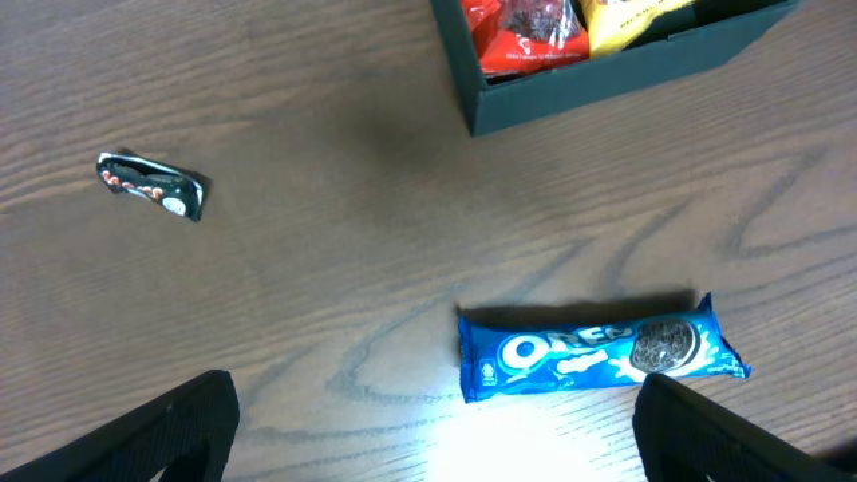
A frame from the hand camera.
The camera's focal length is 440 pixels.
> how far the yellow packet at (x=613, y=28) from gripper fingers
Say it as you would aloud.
Twenty-nine centimetres.
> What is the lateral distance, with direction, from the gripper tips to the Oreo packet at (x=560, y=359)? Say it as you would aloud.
Eight centimetres to the right.
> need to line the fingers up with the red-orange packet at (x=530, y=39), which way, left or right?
Right.
